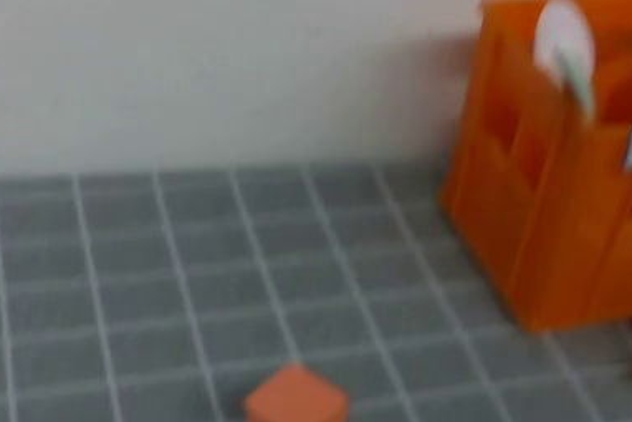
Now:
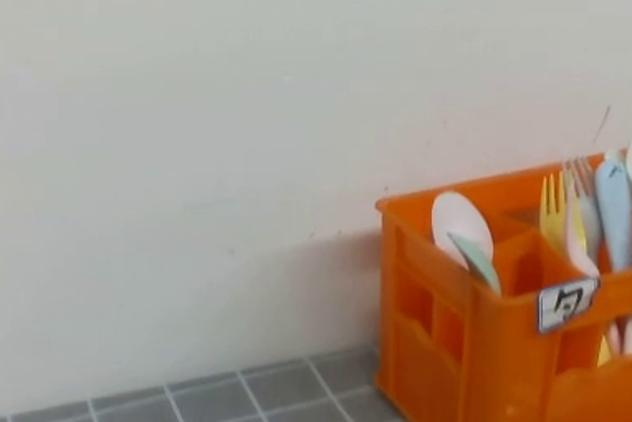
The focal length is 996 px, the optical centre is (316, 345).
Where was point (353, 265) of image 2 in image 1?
[438, 69]
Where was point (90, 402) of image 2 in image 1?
[155, 175]
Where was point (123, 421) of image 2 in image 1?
[185, 199]
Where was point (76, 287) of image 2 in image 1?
[154, 53]
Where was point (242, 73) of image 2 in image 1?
out of view
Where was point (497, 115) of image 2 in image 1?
out of view
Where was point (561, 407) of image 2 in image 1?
[625, 254]
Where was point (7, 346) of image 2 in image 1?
[79, 105]
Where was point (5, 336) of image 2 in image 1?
[78, 94]
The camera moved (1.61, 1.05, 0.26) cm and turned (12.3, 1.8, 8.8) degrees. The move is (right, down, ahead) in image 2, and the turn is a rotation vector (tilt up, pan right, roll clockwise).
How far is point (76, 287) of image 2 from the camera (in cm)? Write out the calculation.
Match in image 1: (154, 53)
Lens distortion: small
Corrected for the turn = (154, 53) rotated by (-12.3, -1.8, -8.8) degrees = (103, 302)
Shift in x = 103 - 76 = 27 px
Pixels from centre = 103 - 316 = -213 px
Depth = (focal length * move right - pixels from centre * move ahead) / shift = (996 * 1.61 - (-213) * 0.26) / 27 = (1603.56 - (-55.38)) / 27 = 1658.94 / 27 = 61.4 cm
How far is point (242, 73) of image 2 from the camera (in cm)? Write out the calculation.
Match in image 1: out of view, so can't triangulate
Depth by eye ≈ 58.7 cm
